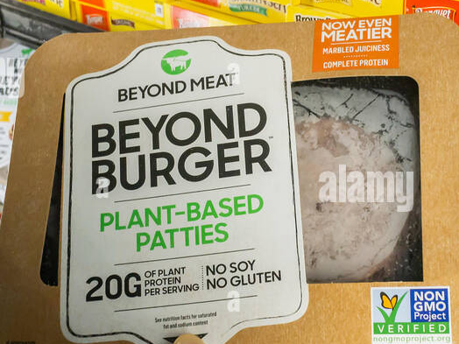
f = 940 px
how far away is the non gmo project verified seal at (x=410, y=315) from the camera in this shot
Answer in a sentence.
From the lens, the non gmo project verified seal at (x=410, y=315) is about 457 millimeters away.
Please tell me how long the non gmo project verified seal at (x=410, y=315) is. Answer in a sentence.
At its longest, the non gmo project verified seal at (x=410, y=315) measures roughly 38 millimeters.
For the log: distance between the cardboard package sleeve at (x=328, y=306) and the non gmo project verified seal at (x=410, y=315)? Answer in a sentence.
In the real scene, the cardboard package sleeve at (x=328, y=306) and the non gmo project verified seal at (x=410, y=315) are separated by 40 millimeters, point to point.
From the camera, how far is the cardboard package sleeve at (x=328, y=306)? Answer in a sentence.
The camera sees the cardboard package sleeve at (x=328, y=306) at a depth of 459 millimeters.
